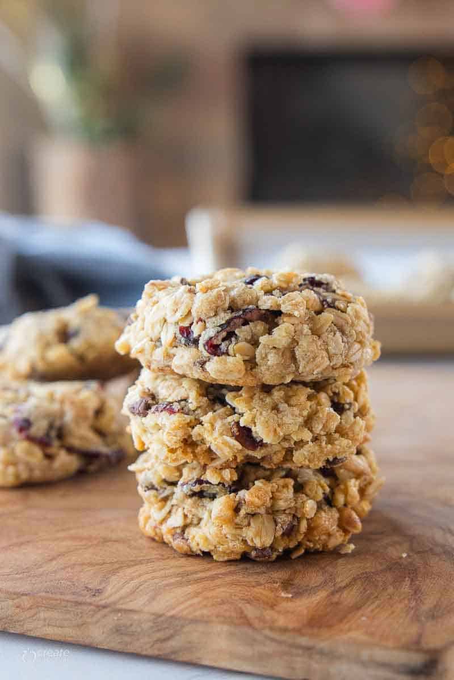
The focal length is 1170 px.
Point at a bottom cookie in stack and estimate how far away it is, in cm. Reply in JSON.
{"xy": [253, 506], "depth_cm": 31.8}
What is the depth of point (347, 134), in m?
1.733
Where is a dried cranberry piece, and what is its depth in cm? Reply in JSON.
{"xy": [232, 326], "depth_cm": 30.8}
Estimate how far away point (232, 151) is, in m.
1.730
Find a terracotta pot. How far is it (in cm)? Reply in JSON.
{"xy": [84, 181], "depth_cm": 153.3}
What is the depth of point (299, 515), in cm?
32.2
